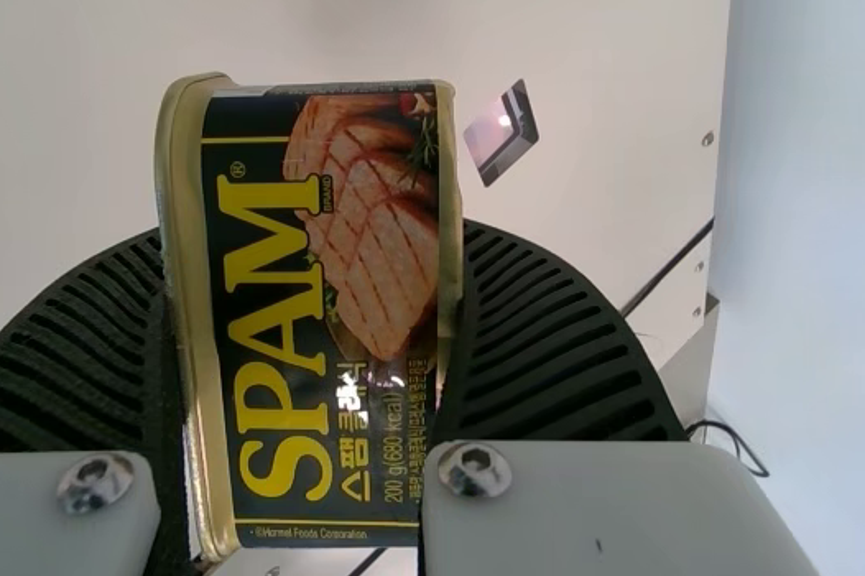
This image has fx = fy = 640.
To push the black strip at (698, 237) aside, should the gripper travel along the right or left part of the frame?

right

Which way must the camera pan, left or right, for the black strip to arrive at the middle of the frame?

right

